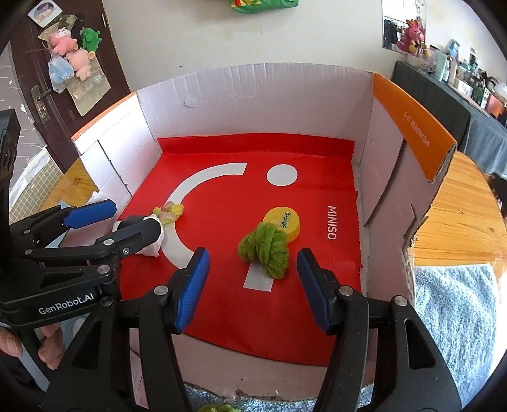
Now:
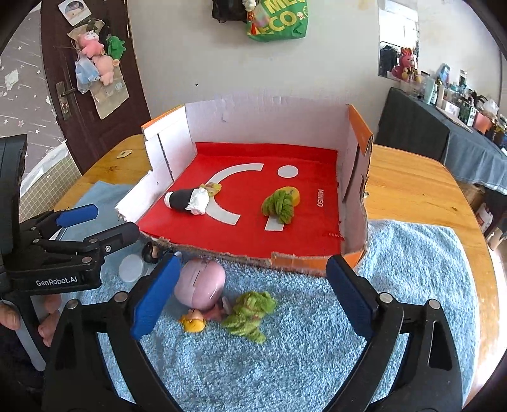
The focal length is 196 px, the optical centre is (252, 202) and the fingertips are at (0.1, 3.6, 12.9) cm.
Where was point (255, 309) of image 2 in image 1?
out of view
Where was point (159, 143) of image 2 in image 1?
[102, 152]
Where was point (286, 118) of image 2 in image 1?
[276, 94]
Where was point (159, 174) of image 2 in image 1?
[109, 192]
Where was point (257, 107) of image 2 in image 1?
[232, 83]
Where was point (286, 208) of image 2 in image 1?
[276, 257]
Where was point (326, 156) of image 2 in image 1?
[338, 149]
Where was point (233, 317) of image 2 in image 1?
out of view
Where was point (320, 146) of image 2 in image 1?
[328, 135]
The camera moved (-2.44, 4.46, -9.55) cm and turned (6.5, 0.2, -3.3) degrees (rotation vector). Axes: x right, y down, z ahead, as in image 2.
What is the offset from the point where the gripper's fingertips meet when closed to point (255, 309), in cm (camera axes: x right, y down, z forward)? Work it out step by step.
Match in image 1: out of view, so can't triangulate
Estimated depth: about 14.0 cm
Right of the camera: about 0.3 cm
Down from the camera: about 8.5 cm
From the fingertips = (right, down, depth) - fingertips = (0.3, 8.5, 14.0) - (0.1, 3.6, 12.9) = (0.2, 4.9, 1.1) cm
Between the fingers? no
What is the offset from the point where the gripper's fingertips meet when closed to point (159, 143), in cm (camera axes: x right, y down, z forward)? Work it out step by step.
Match in image 1: (102, 152)
Lens distortion: too large to triangulate
Estimated depth: about 27.3 cm
Right of the camera: about -14.5 cm
Down from the camera: about -9.2 cm
From the fingertips = (right, down, depth) - fingertips = (-14.5, -9.2, 27.3) - (0.1, 3.6, 12.9) = (-14.6, -12.8, 14.4) cm
Between the fingers? no
